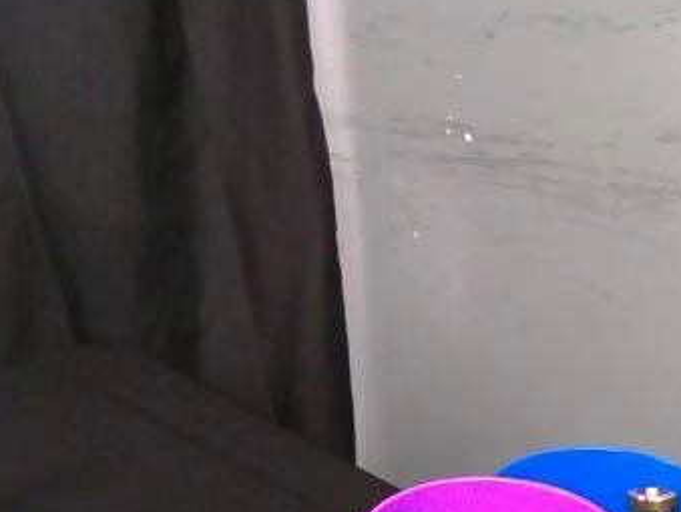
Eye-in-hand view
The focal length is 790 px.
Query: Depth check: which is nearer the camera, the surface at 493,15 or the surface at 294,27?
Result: the surface at 493,15
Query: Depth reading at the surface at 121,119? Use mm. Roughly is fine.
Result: about 820 mm
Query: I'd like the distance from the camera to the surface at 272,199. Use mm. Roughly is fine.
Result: about 900 mm
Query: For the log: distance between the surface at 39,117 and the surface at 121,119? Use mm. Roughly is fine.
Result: about 76 mm
